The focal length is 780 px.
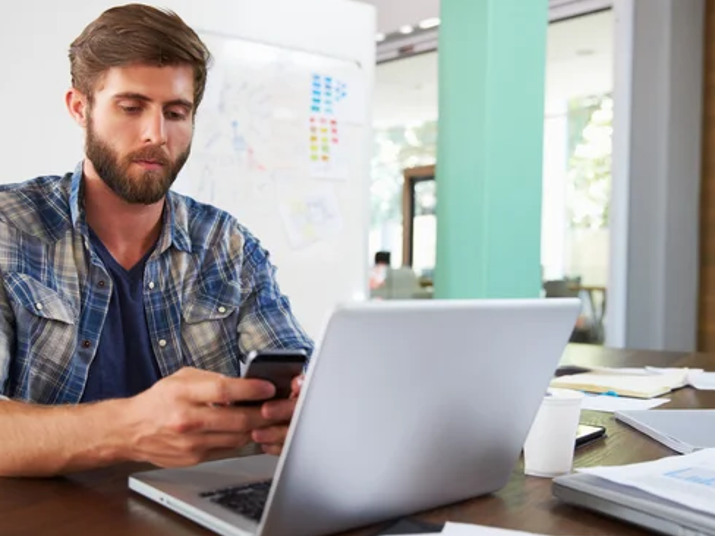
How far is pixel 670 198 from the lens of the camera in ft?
13.1

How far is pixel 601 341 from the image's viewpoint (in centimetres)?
566

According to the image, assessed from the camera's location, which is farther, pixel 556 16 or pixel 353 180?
pixel 556 16

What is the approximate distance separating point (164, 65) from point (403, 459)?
0.90 metres

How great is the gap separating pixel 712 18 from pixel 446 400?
13.7 feet

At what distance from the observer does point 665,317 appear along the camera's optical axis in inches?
159

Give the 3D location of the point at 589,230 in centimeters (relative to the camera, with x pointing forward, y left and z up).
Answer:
(691, -203, 33)

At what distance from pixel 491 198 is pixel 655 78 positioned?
1.55 meters

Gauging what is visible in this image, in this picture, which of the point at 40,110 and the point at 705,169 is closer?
the point at 40,110

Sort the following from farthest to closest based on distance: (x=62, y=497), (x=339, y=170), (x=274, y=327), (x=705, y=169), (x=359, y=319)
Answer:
(x=705, y=169), (x=339, y=170), (x=274, y=327), (x=62, y=497), (x=359, y=319)

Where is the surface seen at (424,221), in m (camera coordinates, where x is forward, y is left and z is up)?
(8.72, -0.74, 0.51)

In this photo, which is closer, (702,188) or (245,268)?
(245,268)

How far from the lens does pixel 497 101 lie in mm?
3042

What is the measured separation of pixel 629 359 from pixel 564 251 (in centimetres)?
559

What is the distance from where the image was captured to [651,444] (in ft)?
3.49

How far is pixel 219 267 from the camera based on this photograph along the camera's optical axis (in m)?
1.46

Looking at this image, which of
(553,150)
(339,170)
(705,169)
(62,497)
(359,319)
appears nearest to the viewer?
(359,319)

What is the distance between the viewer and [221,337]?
1427 millimetres

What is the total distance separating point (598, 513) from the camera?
760 mm

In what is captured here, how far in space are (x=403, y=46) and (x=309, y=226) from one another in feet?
9.78

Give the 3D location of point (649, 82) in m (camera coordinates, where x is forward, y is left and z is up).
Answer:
(4.03, -1.49, 0.95)

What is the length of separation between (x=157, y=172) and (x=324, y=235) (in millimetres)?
1599

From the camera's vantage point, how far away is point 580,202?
6910 millimetres
